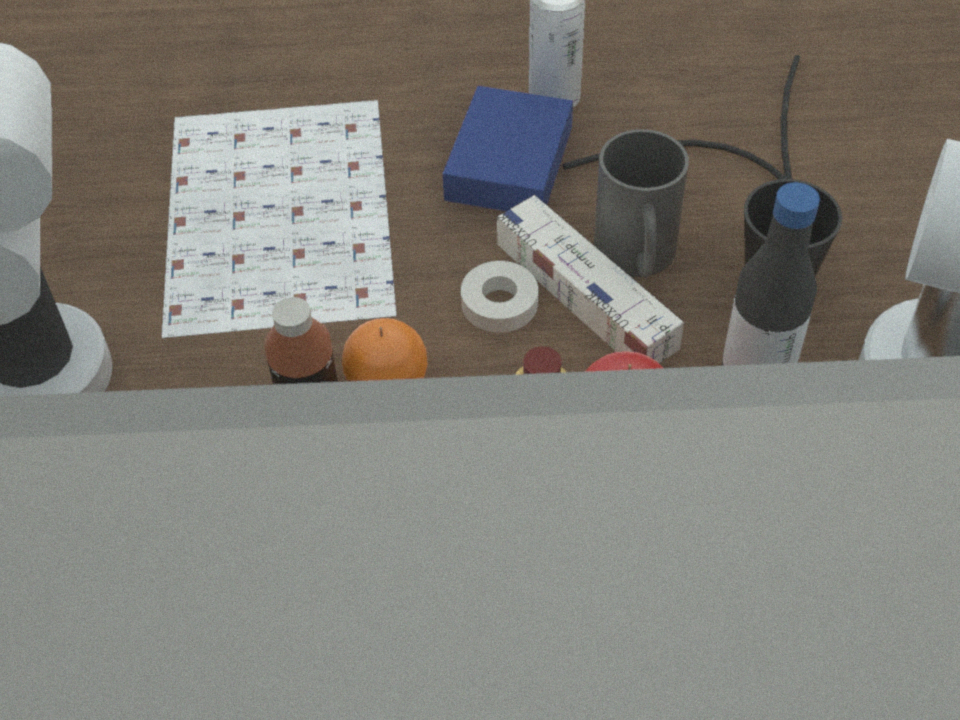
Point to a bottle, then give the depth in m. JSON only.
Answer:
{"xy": [776, 286], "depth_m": 0.987}

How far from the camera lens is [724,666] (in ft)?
2.189

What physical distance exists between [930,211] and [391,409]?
58.3cm

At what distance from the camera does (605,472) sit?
524 mm

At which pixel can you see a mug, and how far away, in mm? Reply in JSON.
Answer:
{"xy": [636, 210], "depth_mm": 1142}

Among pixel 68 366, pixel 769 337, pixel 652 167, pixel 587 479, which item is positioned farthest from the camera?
pixel 652 167

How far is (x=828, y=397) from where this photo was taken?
0.495 metres

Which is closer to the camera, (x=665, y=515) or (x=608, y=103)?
(x=665, y=515)

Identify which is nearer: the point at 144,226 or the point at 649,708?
the point at 649,708

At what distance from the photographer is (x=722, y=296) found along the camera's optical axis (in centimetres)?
119.2

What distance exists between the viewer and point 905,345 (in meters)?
1.089

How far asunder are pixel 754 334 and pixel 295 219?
1.551ft

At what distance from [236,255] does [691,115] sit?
484mm

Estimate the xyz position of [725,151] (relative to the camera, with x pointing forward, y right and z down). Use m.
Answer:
(1.311, 0.245, -0.208)

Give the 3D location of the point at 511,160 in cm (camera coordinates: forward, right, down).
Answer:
(125.6, 3.0, -19.1)

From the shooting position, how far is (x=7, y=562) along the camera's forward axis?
56.1 centimetres

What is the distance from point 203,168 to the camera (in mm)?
1310

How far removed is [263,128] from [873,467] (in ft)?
3.098

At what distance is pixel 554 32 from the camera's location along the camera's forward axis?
1.267m
